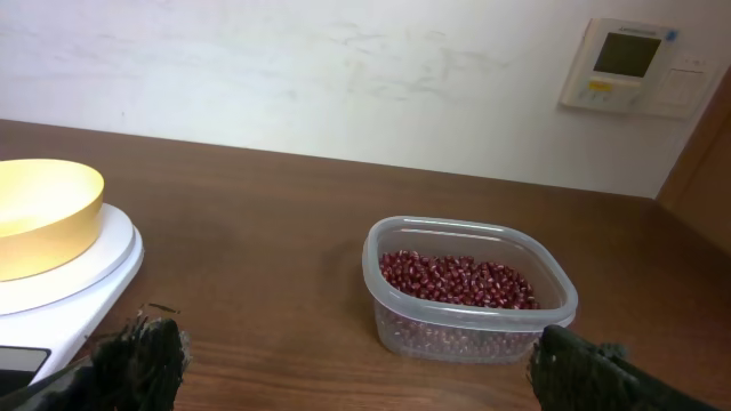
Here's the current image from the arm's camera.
pixel <615, 97> depth (from camera) (centimeters) ... 57.0
pixel <615, 97> distance from pixel <315, 35> (centimeters) ... 46.7
distance from camera to pixel <538, 218> (centimeters) ... 53.7
estimated depth of pixel <315, 35> (centimeters) ... 53.2
pixel <623, 33> → pixel <538, 218> length (centimeters) ... 29.0
